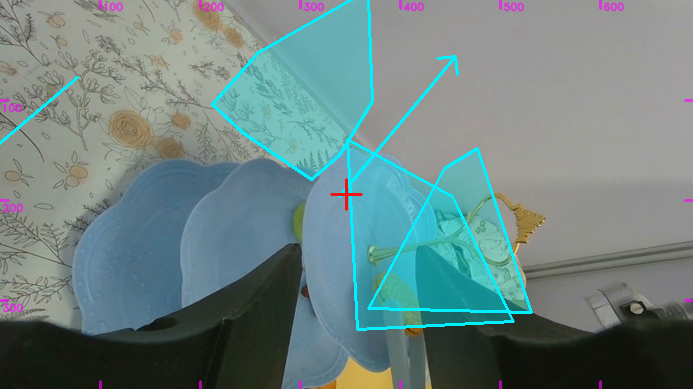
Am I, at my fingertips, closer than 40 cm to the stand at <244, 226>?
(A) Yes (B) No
A
